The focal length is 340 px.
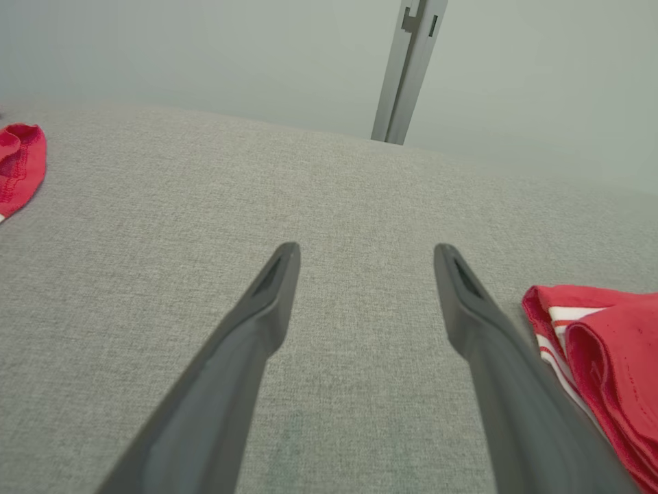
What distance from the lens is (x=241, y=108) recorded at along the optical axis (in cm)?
66.8

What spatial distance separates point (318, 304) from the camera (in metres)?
0.20

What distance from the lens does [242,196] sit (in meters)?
0.27

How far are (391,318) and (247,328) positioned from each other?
5.49 inches

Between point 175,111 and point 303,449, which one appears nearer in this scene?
point 303,449

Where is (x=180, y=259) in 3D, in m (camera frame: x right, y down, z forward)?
(-0.091, 0.008, 0.213)

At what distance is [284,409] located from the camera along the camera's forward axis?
0.16m

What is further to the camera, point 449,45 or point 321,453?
point 449,45

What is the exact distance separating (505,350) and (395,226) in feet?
0.67

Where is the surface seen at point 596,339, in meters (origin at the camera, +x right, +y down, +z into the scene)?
(0.147, 0.051, 0.170)

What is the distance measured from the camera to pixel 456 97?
0.66 m

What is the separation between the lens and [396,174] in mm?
338

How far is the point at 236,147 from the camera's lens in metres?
0.33

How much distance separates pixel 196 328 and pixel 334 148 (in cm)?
25.7

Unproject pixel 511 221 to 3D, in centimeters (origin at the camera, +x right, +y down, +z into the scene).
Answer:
(17.2, -2.4, 30.0)

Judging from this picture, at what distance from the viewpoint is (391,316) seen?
0.20m

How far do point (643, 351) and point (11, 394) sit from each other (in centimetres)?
31.5

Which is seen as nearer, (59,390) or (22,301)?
(59,390)

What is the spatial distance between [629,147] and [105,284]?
1.04 meters

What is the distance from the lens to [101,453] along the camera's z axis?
0.460 ft

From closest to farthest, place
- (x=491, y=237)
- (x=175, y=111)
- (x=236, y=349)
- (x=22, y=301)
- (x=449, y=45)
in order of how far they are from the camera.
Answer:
(x=236, y=349) < (x=22, y=301) < (x=491, y=237) < (x=175, y=111) < (x=449, y=45)

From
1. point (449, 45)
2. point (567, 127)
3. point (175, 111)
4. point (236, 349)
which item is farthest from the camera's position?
point (567, 127)

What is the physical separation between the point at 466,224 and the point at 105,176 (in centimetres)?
29.6
